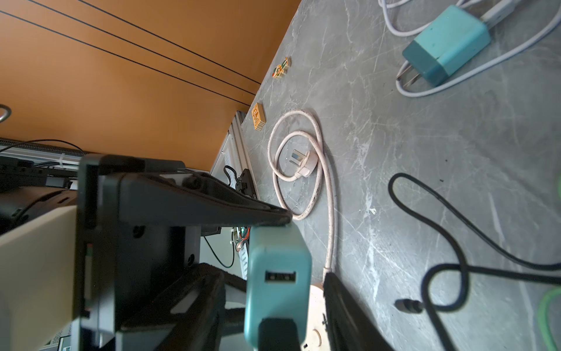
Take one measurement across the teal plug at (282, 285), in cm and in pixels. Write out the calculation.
Real size ≈ 2.5 cm
Opposite edges: (247, 283), (309, 287)
Size in pixels = √((309 − 247)² + (287 − 283)²) = 62 px
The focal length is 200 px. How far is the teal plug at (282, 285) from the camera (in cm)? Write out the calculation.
Distance = focal length × real size / size in pixels = 200 × 2.5 / 62 = 8.1 cm
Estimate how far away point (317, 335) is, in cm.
22.0
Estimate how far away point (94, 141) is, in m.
0.560
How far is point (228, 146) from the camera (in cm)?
63.0
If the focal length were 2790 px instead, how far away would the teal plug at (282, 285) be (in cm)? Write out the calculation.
Distance = focal length × real size / size in pixels = 2790 × 2.5 / 62 = 112.5 cm
